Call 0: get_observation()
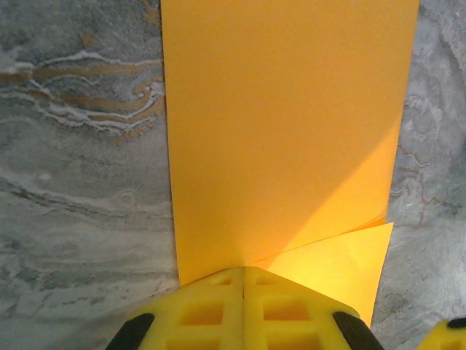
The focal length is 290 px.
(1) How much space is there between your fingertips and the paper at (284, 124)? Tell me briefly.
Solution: Looks like 5.3 cm.
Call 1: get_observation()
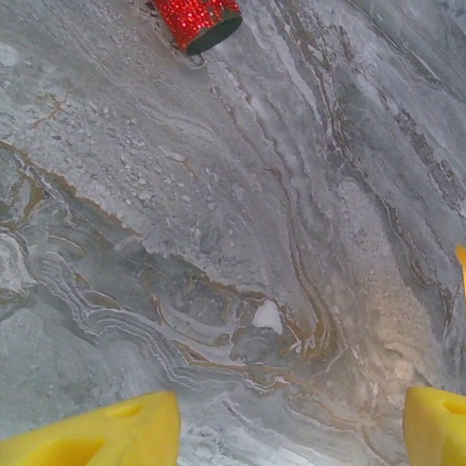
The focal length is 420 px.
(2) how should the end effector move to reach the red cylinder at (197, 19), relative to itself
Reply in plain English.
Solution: To get to the red cylinder at (197, 19): 4.8 cm to the left, 8.9 cm up and 17.3 cm forward.
